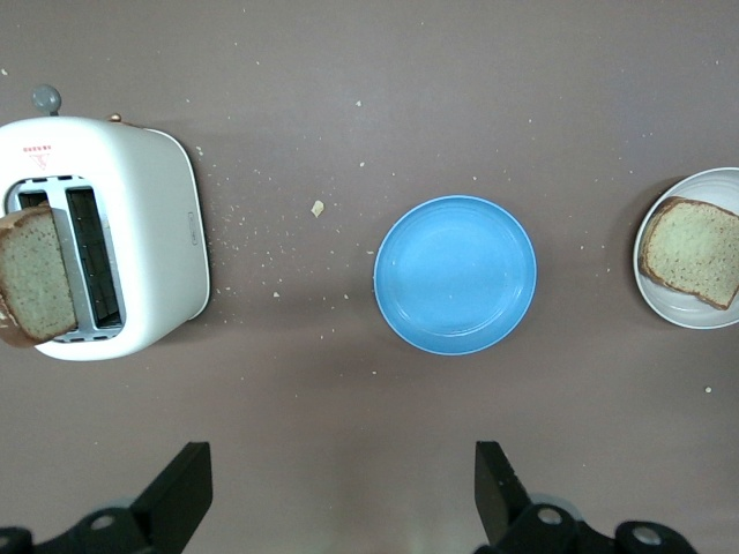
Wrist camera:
left or right for the blue plate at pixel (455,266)
=> right
Work out how far the gripper fingertips are from the toaster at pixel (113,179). Give it in mm.
=> 344 mm
What is the projected distance from the fingertips to the blue plate along the approach direction, in mm?
=> 402 mm
